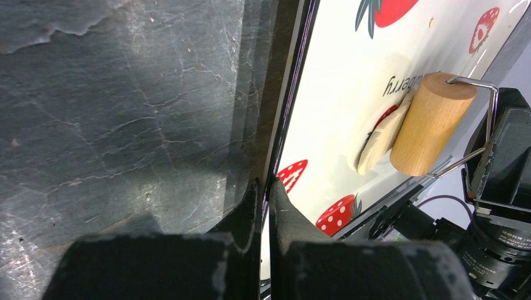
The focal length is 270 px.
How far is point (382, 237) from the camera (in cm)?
54.6
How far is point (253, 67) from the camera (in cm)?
11.5
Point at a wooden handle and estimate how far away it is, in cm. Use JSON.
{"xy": [441, 102], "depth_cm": 21.7}
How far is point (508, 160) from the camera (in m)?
0.212
